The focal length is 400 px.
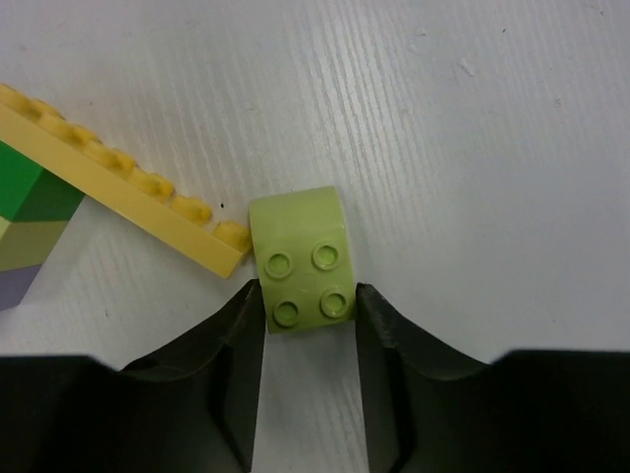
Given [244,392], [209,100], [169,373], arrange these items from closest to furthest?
[169,373] < [244,392] < [209,100]

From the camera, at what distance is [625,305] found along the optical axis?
15.9 cm

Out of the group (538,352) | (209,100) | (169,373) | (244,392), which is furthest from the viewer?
(209,100)

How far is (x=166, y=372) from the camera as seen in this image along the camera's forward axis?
0.216ft

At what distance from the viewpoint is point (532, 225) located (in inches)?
6.10

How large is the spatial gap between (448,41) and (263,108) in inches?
2.93

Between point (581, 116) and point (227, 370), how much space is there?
0.523 ft

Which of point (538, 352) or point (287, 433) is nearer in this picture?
point (538, 352)

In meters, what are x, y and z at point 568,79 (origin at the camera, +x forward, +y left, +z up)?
(0.153, -0.098, 0.061)

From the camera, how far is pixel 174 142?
0.145 m

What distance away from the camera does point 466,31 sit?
5.88 inches

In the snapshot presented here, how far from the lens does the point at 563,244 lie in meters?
0.156

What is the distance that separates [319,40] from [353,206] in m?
0.063

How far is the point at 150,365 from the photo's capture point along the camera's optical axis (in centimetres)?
7.2

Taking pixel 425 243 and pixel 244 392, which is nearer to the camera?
pixel 244 392

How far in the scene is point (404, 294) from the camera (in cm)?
15.3

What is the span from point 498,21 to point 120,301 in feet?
0.581

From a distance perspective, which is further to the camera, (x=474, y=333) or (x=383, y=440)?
(x=474, y=333)

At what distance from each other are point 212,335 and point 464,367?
0.182ft

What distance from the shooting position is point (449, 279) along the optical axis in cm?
15.4

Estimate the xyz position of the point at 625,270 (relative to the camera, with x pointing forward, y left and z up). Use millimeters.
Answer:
(159, -124, -14)

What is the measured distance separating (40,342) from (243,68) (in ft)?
0.415

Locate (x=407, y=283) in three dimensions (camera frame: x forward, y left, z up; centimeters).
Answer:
(15.3, -3.5, -1.8)
